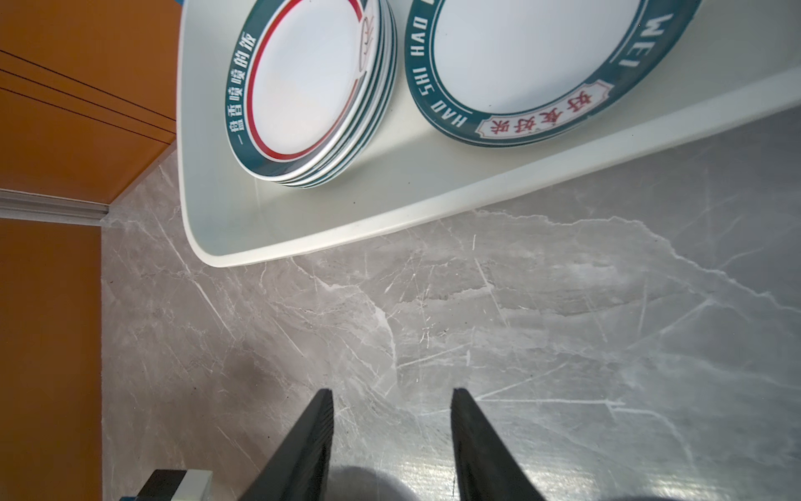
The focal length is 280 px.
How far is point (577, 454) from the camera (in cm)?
17.9
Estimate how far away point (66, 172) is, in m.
0.561
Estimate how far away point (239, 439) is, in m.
0.351
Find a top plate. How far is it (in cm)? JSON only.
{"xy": [515, 67], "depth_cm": 20.4}
